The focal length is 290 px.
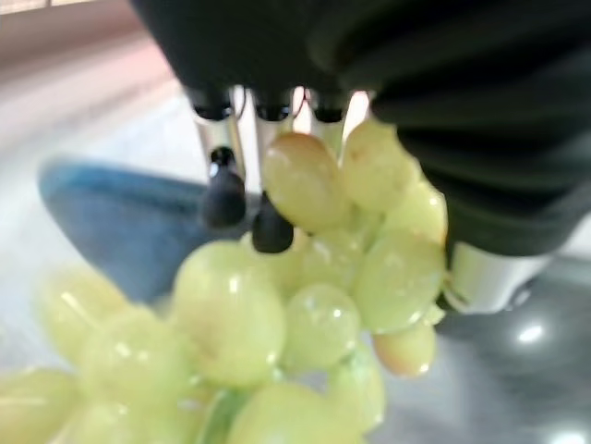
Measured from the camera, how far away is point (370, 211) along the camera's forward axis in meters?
0.100

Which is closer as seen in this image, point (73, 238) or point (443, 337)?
point (443, 337)

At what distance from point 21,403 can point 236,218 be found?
0.077 metres

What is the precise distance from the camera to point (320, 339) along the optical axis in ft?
0.286

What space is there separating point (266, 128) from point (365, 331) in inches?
3.24

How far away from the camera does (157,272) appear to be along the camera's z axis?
22.1 centimetres

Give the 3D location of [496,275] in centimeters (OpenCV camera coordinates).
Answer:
(4.7, 0.9, 7.1)

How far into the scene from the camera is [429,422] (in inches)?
5.95

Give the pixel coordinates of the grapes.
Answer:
(305, 305)

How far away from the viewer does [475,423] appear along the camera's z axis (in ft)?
0.483

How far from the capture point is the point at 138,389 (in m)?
0.076

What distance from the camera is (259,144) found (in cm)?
11.9

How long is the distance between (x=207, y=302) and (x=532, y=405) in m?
0.169

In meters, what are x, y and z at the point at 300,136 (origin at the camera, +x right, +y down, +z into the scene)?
(0.000, -0.034, 0.098)

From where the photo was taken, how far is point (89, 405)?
7.7 cm

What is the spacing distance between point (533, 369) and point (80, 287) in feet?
0.684

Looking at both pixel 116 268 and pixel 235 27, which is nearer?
pixel 235 27

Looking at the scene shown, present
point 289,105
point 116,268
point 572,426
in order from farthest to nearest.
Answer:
point 116,268
point 572,426
point 289,105
